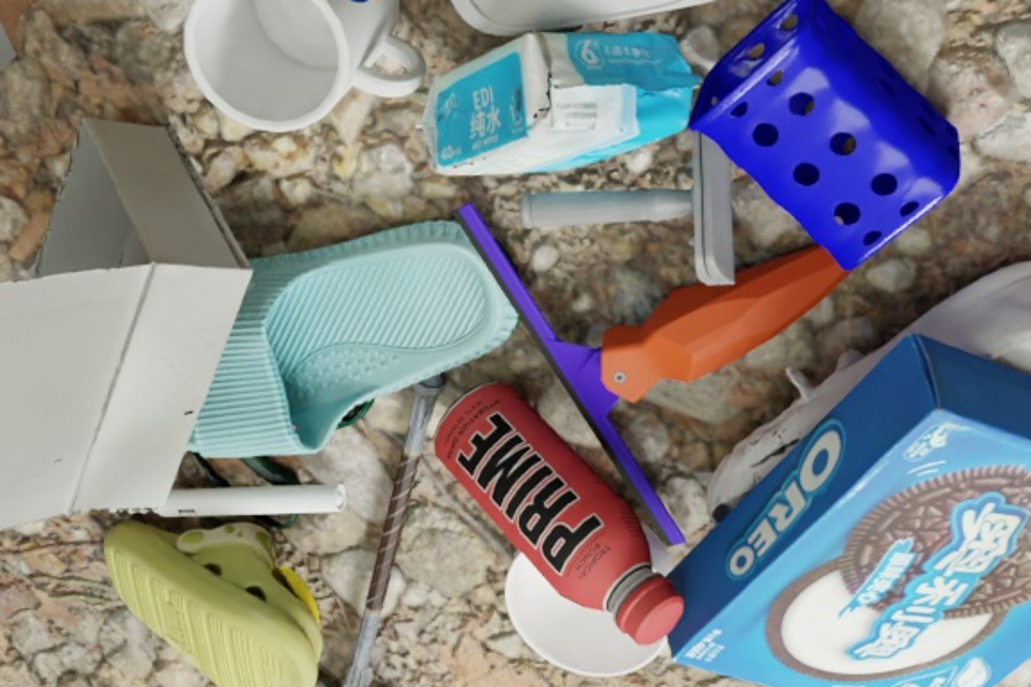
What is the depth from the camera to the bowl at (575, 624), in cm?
100.7
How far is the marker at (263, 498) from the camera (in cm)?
105.0
